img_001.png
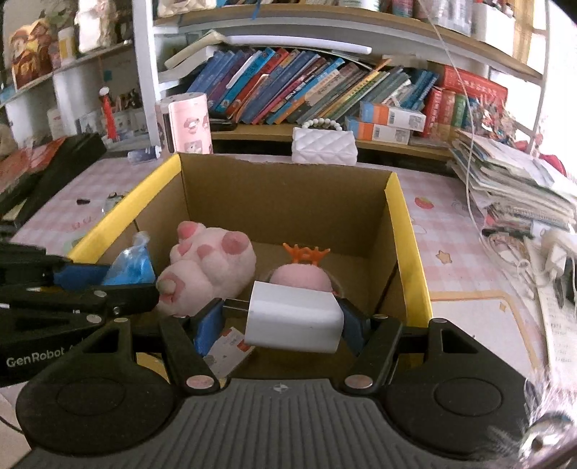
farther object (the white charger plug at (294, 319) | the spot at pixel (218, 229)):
The spot at pixel (218, 229)
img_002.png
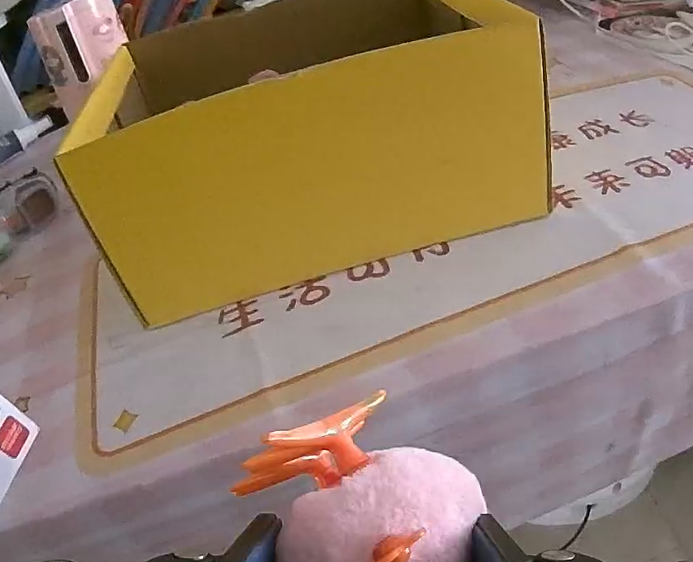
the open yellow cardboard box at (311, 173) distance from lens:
30 centimeters
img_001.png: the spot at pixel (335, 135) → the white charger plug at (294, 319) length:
47 centimeters
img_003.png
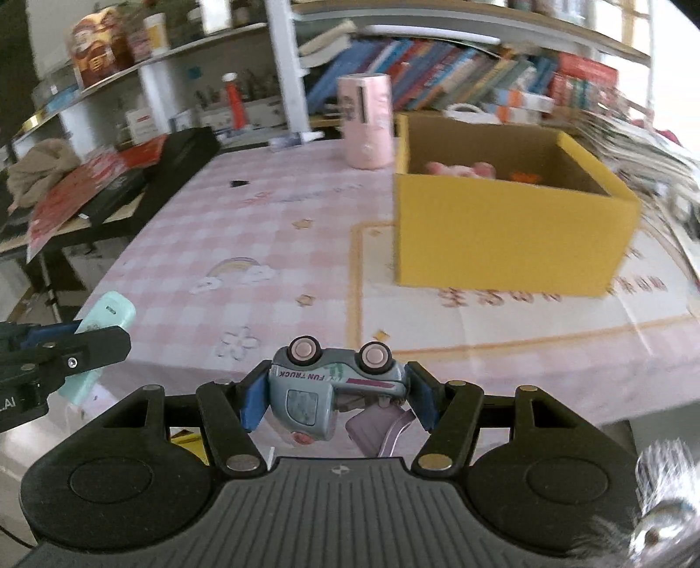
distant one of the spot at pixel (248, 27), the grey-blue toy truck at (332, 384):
The spot at pixel (248, 27)
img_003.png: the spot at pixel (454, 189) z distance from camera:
24 centimeters
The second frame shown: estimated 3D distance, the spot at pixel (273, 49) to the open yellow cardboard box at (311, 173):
21 centimeters
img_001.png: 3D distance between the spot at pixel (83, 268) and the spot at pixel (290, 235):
23 centimeters
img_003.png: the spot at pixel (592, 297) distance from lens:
28 centimeters
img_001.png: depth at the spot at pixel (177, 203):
30 centimeters
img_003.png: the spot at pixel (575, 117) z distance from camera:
61 centimeters
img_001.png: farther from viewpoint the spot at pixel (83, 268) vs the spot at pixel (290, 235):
The spot at pixel (290, 235)
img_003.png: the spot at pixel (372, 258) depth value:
36 centimeters
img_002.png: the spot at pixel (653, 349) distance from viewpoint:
30 centimeters
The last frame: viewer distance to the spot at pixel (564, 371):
23 centimeters
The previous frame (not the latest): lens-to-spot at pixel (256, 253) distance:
33 centimeters
